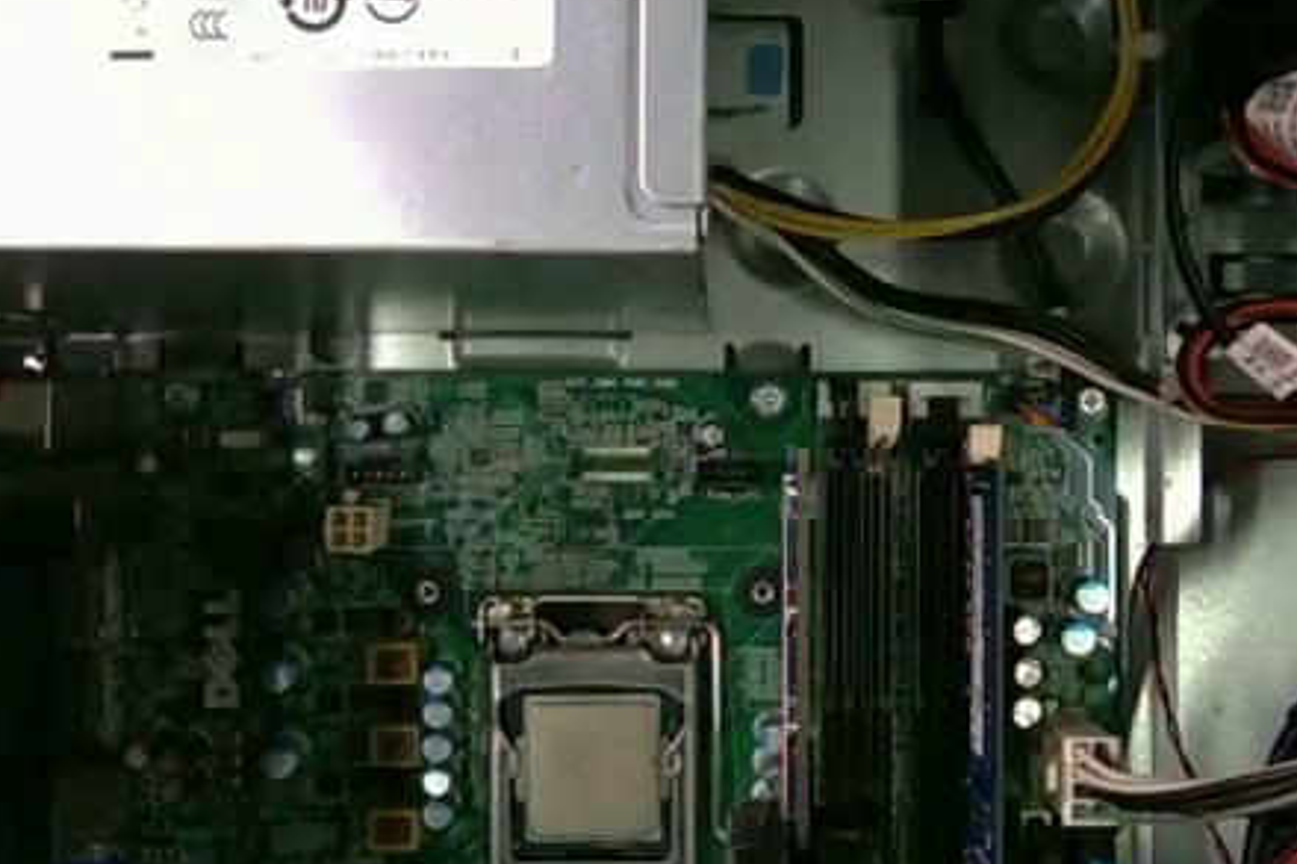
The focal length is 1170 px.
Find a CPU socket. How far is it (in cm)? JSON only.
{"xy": [602, 729], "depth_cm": 25.5}
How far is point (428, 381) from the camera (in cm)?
26.1
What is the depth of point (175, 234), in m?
0.121
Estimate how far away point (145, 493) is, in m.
0.260
